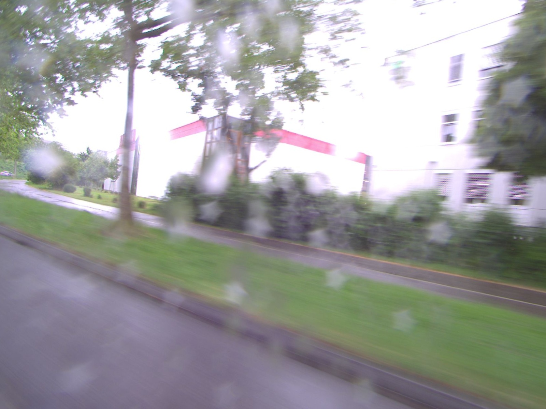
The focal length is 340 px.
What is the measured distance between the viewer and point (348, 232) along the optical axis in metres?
12.8

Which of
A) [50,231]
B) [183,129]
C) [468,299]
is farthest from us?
[183,129]

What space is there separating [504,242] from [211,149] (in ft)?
91.7

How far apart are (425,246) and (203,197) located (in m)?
11.1

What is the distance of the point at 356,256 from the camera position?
38.4 feet

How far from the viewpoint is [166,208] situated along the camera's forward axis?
20.4 metres

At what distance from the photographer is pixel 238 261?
24.7 ft

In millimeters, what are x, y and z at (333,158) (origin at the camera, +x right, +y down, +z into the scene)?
(7254, -5286, 39955)

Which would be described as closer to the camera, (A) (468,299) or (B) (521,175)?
(A) (468,299)

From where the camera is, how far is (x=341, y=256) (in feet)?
37.4

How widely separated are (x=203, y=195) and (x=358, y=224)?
8378 mm

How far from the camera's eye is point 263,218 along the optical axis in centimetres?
1497

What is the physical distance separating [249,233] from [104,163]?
46154 millimetres

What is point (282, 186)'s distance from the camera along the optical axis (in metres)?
14.1

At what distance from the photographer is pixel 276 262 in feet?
26.7

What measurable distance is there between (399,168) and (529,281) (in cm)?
1659

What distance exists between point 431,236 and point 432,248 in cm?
49

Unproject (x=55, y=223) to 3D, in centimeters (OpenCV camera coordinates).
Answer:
(-650, 56, 1057)

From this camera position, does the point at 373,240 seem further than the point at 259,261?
Yes

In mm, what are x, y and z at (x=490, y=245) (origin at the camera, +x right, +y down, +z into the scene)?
(6772, 1220, 10014)

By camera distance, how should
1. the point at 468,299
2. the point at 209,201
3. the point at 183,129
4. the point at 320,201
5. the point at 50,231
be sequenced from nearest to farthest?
the point at 468,299 < the point at 50,231 < the point at 320,201 < the point at 209,201 < the point at 183,129

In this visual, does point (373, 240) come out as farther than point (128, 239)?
Yes

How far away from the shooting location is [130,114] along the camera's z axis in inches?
365
